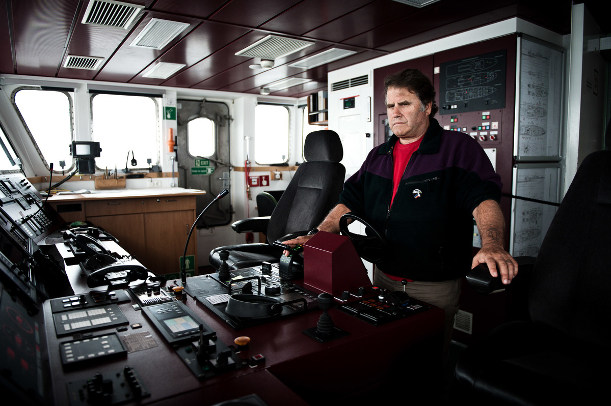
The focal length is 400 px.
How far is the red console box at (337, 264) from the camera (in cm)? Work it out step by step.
Edge pixels: (303, 278), (369, 279)
Physical span parallel to the image plane ~ 23.8 cm
Span in pixels = sqrt((369 - 303)**2 + (279 - 278)**2) = 66 px
Distance from the camera = focal length * physical span / span in pixels = 400 * 23.8 / 66 = 144.2 cm
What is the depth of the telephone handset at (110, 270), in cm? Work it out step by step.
Edge pixels: (84, 272), (144, 267)
Physical span parallel to the image plane ~ 23.9 cm
Span in pixels = sqrt((144 - 84)**2 + (272 - 267)**2) = 60 px
Distance from the camera = focal length * physical span / span in pixels = 400 * 23.9 / 60 = 159.3 cm
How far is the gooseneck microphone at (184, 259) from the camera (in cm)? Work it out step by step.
Edge pixels: (225, 188), (181, 280)
Physical span parallel to the image plane ~ 39.2 cm
Span in pixels = sqrt((225 - 181)**2 + (280 - 188)**2) = 102 px
Distance from the camera = focal length * physical span / span in pixels = 400 * 39.2 / 102 = 153.7 cm
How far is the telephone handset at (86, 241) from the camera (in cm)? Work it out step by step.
Edge pixels: (63, 238), (109, 252)
Physical span parallel to the image plane ~ 25.4 cm
Span in pixels = sqrt((109 - 63)**2 + (252 - 238)**2) = 48 px
Distance from the camera = focal length * physical span / span in pixels = 400 * 25.4 / 48 = 211.7 cm
